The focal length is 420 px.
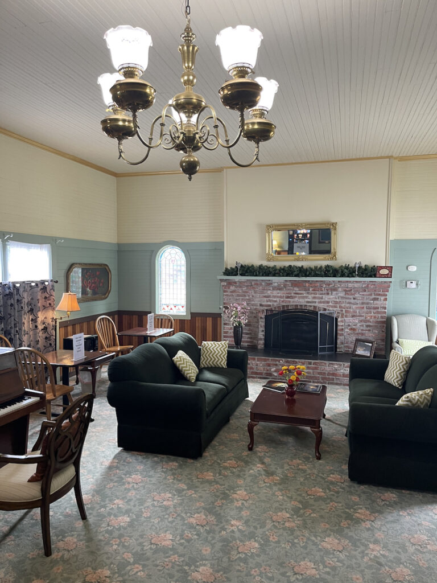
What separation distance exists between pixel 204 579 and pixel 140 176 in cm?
741

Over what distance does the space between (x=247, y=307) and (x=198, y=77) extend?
452 cm

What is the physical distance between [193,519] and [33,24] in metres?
3.95

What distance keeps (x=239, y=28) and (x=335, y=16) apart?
123cm

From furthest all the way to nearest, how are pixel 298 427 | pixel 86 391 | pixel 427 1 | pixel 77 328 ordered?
pixel 77 328, pixel 86 391, pixel 298 427, pixel 427 1

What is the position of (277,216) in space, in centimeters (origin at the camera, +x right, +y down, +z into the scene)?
(110, -141, 785)

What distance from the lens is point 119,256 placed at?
28.9 ft

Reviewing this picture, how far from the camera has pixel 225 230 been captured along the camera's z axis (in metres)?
8.11

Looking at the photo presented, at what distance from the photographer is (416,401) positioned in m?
3.68

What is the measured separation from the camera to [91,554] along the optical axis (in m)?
2.78

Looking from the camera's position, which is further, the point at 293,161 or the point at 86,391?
the point at 293,161

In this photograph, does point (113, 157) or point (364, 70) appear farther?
point (113, 157)

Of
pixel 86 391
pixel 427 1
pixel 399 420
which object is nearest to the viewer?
pixel 427 1

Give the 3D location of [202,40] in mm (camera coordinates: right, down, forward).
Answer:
(-134, -2073, 3480)

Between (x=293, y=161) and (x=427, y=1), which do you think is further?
(x=293, y=161)

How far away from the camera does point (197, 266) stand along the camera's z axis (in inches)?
331

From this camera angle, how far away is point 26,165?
616cm

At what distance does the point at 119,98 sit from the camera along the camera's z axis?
2.28m

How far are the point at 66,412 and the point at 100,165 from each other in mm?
6210

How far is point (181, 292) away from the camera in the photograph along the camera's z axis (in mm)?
8594

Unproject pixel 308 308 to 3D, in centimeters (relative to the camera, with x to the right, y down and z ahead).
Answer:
(162, 31, 762)

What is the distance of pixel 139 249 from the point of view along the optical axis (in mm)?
8656

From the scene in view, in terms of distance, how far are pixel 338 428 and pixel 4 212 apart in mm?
5175
